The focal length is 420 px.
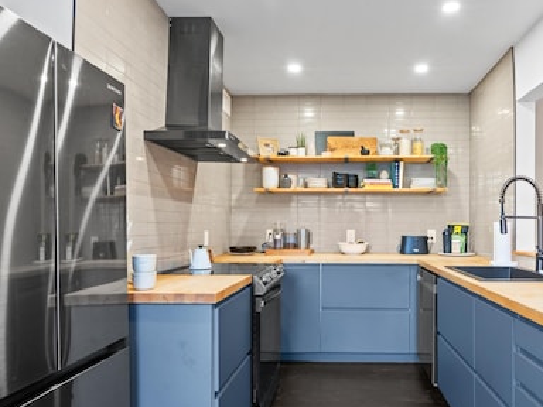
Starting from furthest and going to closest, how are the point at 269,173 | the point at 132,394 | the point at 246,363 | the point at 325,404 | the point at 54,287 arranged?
the point at 269,173 > the point at 325,404 > the point at 246,363 > the point at 132,394 > the point at 54,287

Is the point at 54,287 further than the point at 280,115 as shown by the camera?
No

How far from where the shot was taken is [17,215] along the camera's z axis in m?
1.15

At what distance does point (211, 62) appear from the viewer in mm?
2897

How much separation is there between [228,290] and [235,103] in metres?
2.95

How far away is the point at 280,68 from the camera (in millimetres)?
3691

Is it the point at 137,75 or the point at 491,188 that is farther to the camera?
the point at 491,188

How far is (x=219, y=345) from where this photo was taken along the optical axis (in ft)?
6.03

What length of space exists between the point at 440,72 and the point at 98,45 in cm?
271

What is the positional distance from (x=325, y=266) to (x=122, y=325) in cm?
219

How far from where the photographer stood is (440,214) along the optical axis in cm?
412

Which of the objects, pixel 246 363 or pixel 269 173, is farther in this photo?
pixel 269 173

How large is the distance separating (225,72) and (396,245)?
7.54 ft

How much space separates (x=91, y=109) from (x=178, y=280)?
3.46ft

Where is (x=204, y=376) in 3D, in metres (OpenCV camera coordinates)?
(-0.27, 0.72, 1.77)

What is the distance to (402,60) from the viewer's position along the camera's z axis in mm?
3363

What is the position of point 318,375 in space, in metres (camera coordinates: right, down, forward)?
(0.39, 1.40, 3.35)

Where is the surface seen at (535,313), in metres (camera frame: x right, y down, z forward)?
(0.87, 0.36, 1.28)

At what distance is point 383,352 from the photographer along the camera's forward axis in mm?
3517

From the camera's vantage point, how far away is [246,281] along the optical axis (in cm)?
231

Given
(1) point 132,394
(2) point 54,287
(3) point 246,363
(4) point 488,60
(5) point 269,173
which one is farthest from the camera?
(5) point 269,173

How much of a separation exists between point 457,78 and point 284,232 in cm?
218

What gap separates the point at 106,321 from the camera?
156 centimetres
